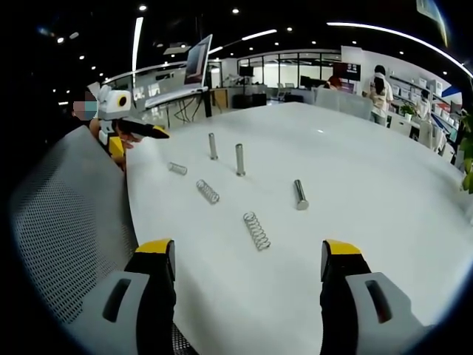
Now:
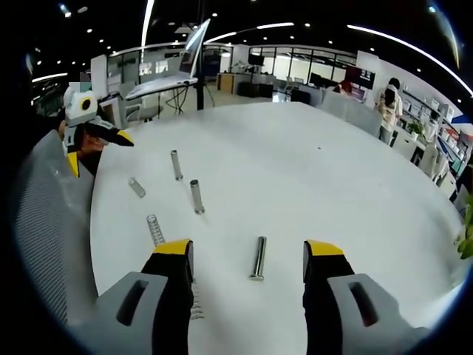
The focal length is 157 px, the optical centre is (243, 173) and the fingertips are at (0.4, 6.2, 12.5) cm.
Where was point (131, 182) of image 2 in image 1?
[170, 166]
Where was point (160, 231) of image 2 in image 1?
[211, 190]
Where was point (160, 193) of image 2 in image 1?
[200, 170]
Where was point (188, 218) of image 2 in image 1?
[232, 180]
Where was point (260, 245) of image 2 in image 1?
[298, 184]
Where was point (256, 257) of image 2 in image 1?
[298, 191]
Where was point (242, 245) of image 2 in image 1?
[283, 189]
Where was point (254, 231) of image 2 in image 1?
[289, 180]
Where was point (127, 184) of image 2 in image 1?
[166, 168]
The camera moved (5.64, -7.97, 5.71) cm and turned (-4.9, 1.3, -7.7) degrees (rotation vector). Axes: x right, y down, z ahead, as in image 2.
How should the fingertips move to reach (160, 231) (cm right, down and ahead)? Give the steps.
In image 1: (211, 190)
Lens distortion: too large to triangulate
Estimated depth ≈ 18.6 cm
Right of the camera ≈ -11.5 cm
Down from the camera ≈ 8.0 cm
Offset = (right, down, depth) - fingertips = (-11.5, 8.0, 18.6) - (0.4, 6.2, 12.5) = (-11.9, 1.8, 6.1) cm
Would the fingertips close on that exact spot? no
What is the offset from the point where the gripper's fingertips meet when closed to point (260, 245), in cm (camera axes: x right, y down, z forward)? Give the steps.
In image 1: (298, 184)
Lens distortion: small
With the camera's turn undone = (298, 184) rotated by (4.9, -1.3, 7.7) degrees = (293, 178)
Parallax in y = 178 - 245 = -67 px
Pixels from centre = 178 - 173 = 5 px
Depth = (focal length · move down - pixels from centre · move ahead) / parallax = (157 · (-7.97) - 5 · 5.71) / (-67) = (-1251.29 - 28.55) / (-67) = -1279.84 / (-67) = 19.1 cm
Right of the camera ≈ 2.3 cm
Down from the camera ≈ 9.5 cm
Offset = (right, down, depth) - fingertips = (2.3, 9.5, 19.1) - (0.4, 6.2, 12.5) = (1.9, 3.3, 6.6) cm
Would the fingertips close on that exact spot? no
